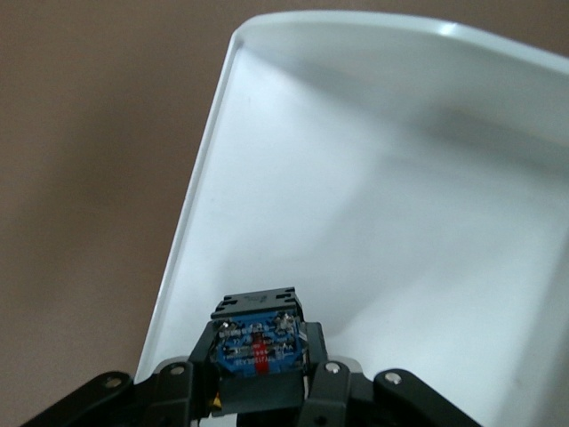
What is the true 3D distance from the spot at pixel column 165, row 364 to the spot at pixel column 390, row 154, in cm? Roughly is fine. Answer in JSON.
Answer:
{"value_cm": 18}
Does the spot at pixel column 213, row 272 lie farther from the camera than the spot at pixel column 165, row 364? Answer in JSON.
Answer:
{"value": true}
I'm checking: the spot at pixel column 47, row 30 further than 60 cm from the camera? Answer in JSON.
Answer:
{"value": false}
